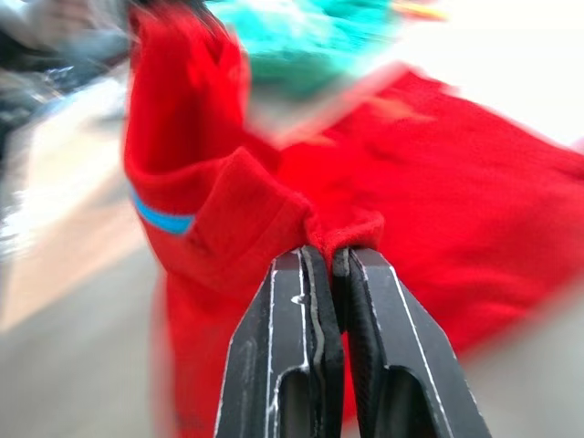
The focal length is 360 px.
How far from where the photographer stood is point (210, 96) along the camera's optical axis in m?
0.171

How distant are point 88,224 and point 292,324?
340mm

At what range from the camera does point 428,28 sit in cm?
31.2

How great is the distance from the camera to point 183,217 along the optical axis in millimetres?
131

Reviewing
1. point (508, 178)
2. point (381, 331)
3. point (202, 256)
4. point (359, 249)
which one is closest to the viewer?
point (381, 331)

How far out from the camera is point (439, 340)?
6.2cm

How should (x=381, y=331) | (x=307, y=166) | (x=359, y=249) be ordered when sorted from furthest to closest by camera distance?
(x=307, y=166), (x=359, y=249), (x=381, y=331)

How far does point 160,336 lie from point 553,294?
0.215 m

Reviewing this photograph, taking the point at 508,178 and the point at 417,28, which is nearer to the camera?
the point at 508,178

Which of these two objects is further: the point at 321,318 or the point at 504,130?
the point at 504,130

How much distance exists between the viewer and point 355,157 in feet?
0.841

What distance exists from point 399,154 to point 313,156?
2.69 inches

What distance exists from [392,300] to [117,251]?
28.4cm

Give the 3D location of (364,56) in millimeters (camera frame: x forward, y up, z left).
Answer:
(315, 143, -65)

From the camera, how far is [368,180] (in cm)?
23.0

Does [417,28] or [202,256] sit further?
[417,28]

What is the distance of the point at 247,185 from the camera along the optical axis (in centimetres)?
11.2

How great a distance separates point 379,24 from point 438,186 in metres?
0.214

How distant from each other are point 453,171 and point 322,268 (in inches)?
6.16

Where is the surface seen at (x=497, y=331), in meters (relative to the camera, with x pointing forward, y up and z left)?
(0.151, -0.049, -0.088)

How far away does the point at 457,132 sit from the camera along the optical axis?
0.222 meters

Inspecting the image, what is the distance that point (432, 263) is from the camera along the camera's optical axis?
0.556 feet

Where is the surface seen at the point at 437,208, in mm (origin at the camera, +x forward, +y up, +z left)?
(190, 5, -78)
